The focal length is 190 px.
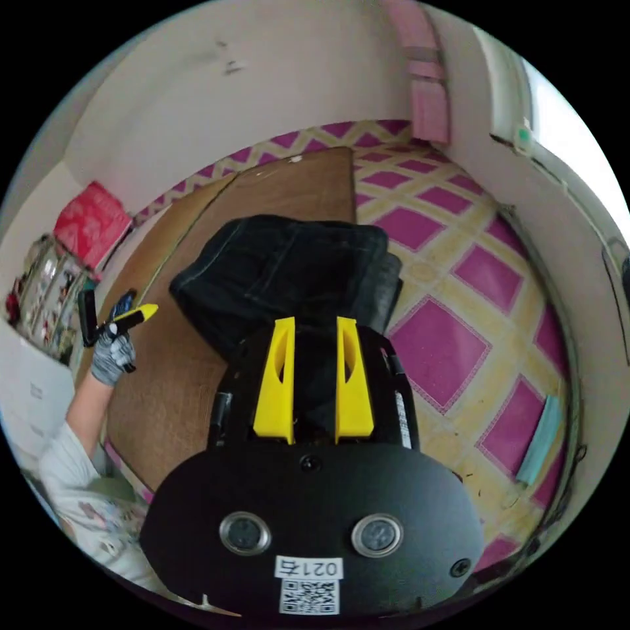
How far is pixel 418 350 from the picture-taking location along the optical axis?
1.261ft

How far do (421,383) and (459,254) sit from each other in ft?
1.43

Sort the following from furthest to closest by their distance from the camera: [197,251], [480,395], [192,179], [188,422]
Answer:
1. [192,179]
2. [197,251]
3. [188,422]
4. [480,395]

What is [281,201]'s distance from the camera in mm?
858

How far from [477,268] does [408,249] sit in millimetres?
234

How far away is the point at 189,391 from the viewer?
0.46 metres

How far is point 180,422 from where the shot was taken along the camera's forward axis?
40.9 cm

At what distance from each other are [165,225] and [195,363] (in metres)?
1.64

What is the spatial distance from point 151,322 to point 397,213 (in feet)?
3.72

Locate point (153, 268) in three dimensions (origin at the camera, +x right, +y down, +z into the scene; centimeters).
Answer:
(-102.7, -30.5, 92.3)

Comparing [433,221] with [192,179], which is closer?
[433,221]

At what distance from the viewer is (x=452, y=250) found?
1.603 feet

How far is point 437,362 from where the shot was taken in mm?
361

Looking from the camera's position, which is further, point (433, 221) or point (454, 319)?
point (433, 221)

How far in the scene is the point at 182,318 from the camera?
24.48 inches

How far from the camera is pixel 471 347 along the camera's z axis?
351 mm

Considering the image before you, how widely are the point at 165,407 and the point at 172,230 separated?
4.390ft

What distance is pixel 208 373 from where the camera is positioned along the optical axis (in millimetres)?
474

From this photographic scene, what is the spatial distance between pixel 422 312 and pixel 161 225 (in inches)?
84.95

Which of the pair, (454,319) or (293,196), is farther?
(293,196)

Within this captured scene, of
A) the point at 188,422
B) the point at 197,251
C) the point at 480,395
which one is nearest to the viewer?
the point at 480,395

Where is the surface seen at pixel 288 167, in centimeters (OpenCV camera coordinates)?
(-19.9, -107.8, 113.2)

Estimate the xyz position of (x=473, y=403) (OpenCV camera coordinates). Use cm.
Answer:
(34.8, 19.1, 29.4)
